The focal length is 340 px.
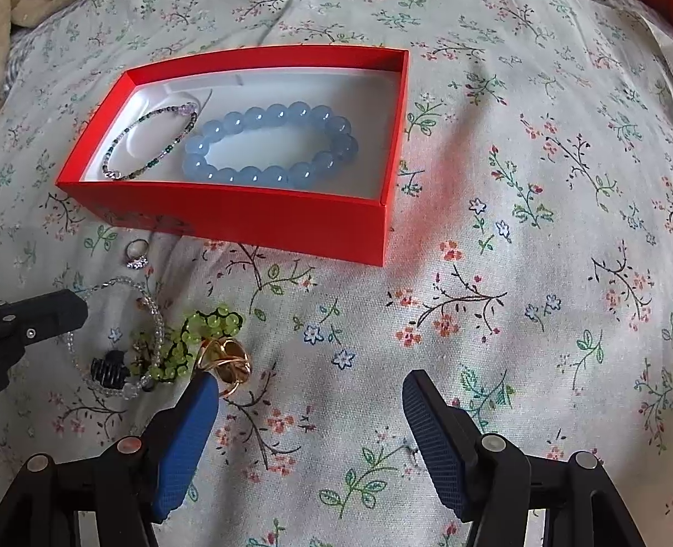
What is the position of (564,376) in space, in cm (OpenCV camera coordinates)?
(11.5, 4.9, 13.8)

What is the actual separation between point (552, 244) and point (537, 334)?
52mm

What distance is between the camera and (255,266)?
0.166 m

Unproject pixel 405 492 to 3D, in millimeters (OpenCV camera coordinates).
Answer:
(32, 95, 126)

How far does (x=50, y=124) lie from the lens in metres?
0.240

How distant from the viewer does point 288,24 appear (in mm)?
244

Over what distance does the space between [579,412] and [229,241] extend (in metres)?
0.207

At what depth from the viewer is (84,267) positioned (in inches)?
7.21

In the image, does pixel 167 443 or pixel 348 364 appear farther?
pixel 348 364

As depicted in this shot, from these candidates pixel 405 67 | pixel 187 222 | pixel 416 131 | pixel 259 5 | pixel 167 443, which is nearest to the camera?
pixel 167 443

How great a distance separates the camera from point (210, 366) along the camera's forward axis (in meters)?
0.149

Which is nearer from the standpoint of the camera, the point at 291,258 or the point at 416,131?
the point at 291,258

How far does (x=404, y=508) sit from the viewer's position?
0.123 meters

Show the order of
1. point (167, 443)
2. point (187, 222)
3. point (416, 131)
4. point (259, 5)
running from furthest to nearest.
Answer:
point (259, 5) > point (416, 131) > point (187, 222) > point (167, 443)

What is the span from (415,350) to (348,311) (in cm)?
3.5

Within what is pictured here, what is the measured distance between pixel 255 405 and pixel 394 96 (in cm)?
15.6

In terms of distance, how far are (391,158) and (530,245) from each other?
0.100 metres

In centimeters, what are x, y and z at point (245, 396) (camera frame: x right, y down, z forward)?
(-4.2, 5.7, 14.7)

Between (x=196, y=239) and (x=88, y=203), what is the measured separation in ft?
0.239

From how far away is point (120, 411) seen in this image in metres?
0.152

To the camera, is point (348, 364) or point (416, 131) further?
point (416, 131)

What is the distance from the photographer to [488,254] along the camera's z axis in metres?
0.161

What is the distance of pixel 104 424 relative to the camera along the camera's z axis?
0.148 meters
